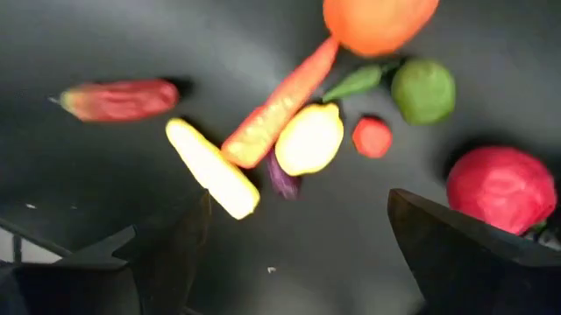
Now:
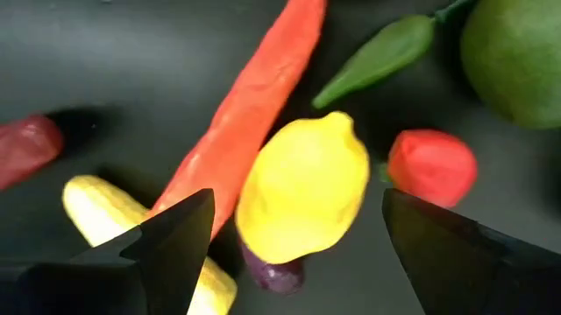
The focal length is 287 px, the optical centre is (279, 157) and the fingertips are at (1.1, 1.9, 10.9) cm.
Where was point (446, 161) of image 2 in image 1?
[378, 136]
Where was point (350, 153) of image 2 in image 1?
[336, 124]
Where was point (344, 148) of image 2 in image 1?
[334, 122]
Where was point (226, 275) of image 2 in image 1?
[255, 187]
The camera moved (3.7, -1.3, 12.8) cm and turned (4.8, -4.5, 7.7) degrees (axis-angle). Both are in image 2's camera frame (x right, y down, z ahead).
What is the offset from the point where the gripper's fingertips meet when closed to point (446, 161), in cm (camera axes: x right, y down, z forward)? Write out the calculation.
In image 1: (378, 136)
Lens distortion: small
With the camera's turn undone = (378, 136) rotated by (-4.8, 4.5, -7.7) degrees = (401, 145)
Disparity in x = 401 - 446 = -45 px
Pixels from centre = 401 - 279 = 122 px
Depth = (focal length × move right - pixels from centre × move ahead) / disparity = (287 × 3.7 - 122 × 12.8) / (-45) = (1061.9 - 1561.6) / (-45) = -499.7 / (-45) = 11.1 cm
Right of the camera = (x - centre x) × depth / focal length = (446 - 279) × 11.1 / 287 = 6.5 cm
Down from the camera = (y - centre y) × depth / focal length = (161 - 157) × 11.1 / 287 = 0.2 cm
Offset = (right, down, depth) - fingertips = (6.5, 0.2, 11.1) - (1.1, 1.9, 10.9) = (5.4, -1.7, 0.2) cm
Between the fingers? no
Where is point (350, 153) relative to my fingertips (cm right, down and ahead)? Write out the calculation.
In image 1: (336, 124)
Lens distortion: small, but the point shifts too little to triangulate reliably
Estimated depth ≈ 10.8 cm
Right of the camera = (x - centre x) × depth / focal length = (350 - 279) × 10.8 / 287 = 2.7 cm
Down from the camera = (y - centre y) × depth / focal length = (153 - 157) × 10.8 / 287 = -0.2 cm
Offset = (right, down, depth) - fingertips = (2.7, -0.2, 10.8) - (1.1, 1.9, 10.9) = (1.6, -2.1, -0.1) cm
Between the fingers? no
